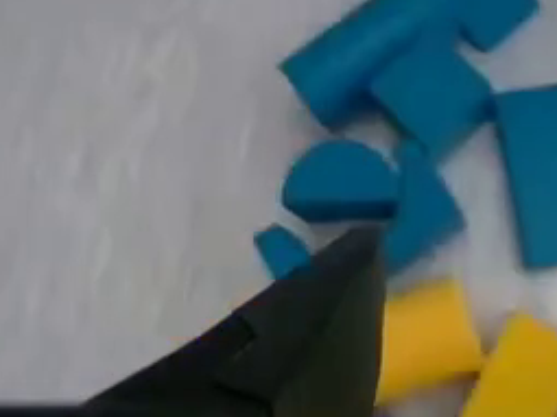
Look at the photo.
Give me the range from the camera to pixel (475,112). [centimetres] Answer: 22.3 centimetres
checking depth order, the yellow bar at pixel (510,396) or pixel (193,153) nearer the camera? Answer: the yellow bar at pixel (510,396)
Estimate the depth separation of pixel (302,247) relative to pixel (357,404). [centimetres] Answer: 14.2 centimetres
